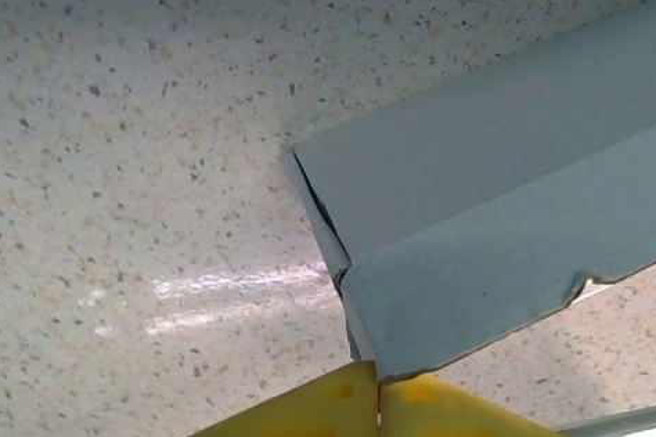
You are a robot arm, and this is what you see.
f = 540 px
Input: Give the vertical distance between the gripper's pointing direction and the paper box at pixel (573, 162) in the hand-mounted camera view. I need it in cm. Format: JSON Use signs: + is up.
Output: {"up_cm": 3.2}
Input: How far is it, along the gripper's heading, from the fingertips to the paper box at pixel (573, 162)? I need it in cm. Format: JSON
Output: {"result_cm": 2.7}
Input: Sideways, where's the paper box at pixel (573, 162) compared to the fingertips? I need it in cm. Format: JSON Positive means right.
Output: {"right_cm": 3.6}
